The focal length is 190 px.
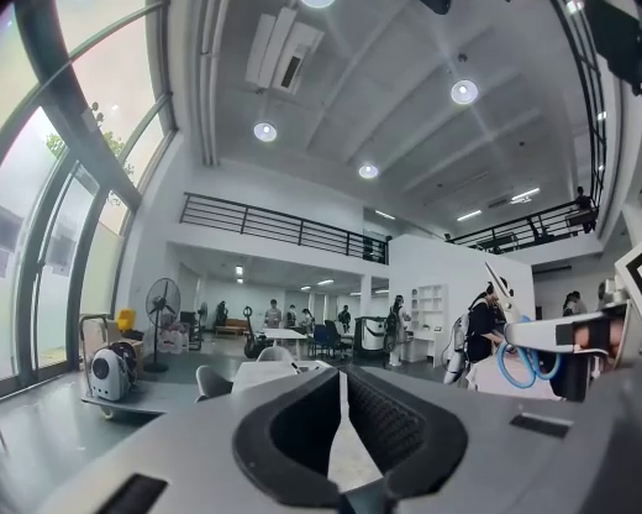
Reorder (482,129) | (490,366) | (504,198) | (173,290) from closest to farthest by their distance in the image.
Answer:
1. (490,366)
2. (173,290)
3. (482,129)
4. (504,198)

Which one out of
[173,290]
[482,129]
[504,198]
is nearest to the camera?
[173,290]

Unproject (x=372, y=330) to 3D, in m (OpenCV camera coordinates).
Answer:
(1.214, 1.759, 4.131)

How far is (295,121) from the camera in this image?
4.353 m

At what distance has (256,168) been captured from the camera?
4.812 meters

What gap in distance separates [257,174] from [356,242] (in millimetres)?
3376

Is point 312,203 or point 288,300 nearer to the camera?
point 312,203

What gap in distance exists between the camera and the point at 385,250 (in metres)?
5.809

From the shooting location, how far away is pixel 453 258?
3595 mm

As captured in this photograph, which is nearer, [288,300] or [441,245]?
[441,245]

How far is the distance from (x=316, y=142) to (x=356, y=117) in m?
1.342

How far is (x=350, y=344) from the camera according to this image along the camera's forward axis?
366.4 centimetres

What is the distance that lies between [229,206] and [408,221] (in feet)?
19.370

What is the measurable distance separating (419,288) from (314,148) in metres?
4.918

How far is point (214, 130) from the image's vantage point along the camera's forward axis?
339.1 centimetres

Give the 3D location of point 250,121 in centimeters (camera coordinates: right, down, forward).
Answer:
(-191.3, -358.7, 427.7)

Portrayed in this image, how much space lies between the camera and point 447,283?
3.625 m

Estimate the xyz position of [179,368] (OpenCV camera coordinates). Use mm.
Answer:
(-2313, 1734, 2319)

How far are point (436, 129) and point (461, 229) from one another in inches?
199.93

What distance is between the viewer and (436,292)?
3758mm

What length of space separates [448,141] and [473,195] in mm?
2779

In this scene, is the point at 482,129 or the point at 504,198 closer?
the point at 482,129

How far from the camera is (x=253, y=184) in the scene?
15.411 ft
